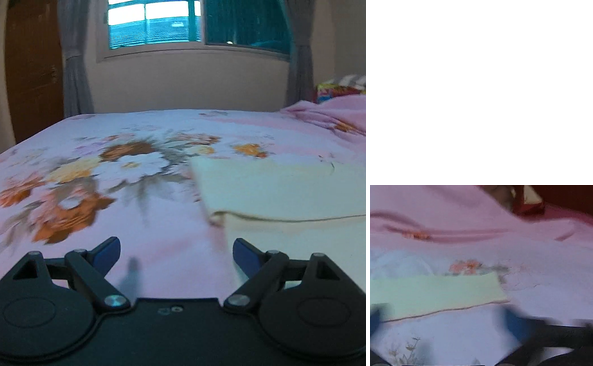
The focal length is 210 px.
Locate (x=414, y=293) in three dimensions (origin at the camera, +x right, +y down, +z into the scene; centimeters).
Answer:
(-9.5, 2.7, 29.7)

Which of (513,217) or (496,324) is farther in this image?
(513,217)

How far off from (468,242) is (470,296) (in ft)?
0.684

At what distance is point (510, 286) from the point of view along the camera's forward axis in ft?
1.052

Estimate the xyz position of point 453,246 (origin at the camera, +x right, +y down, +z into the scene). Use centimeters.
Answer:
(-6.2, -6.4, 46.2)

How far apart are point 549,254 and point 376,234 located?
398 mm

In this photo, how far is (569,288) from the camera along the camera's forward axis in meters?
0.311

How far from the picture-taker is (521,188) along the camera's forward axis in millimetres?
728

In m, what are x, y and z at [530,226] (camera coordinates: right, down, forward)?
(0.127, -0.122, 0.526)

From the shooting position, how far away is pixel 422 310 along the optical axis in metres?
0.263

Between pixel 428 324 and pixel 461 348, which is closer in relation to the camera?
pixel 461 348

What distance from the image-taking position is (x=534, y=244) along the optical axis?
1.491ft

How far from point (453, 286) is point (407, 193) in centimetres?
31.4

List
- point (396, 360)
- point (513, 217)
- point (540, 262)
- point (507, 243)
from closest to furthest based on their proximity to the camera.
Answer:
1. point (396, 360)
2. point (540, 262)
3. point (507, 243)
4. point (513, 217)

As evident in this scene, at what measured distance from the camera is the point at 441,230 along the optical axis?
1.579 feet

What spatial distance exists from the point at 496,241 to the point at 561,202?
342 millimetres

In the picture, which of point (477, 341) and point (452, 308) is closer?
point (477, 341)

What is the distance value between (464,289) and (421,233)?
9.24 inches

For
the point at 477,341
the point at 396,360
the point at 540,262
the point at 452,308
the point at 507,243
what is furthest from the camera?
the point at 507,243

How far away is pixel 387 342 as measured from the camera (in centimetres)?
21.0

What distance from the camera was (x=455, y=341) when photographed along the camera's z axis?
222mm

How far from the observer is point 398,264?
37.5 centimetres

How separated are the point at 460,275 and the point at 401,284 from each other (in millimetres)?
98
